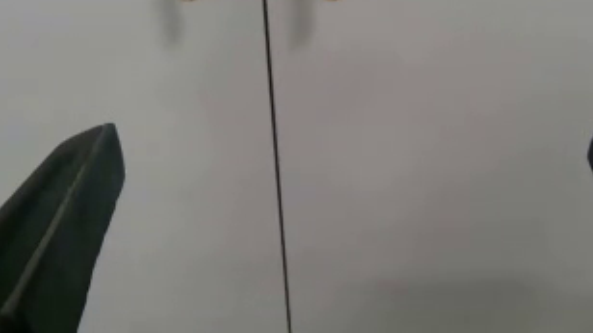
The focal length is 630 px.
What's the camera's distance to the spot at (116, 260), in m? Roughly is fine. 0.58 meters.
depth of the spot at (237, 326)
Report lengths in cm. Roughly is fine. 66 centimeters.
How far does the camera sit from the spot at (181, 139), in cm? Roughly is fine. 47 centimeters.
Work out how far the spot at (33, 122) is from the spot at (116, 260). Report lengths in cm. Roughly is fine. 17 centimeters.
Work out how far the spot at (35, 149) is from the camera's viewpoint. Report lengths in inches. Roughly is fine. 19 inches.
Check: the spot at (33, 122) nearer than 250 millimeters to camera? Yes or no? No.
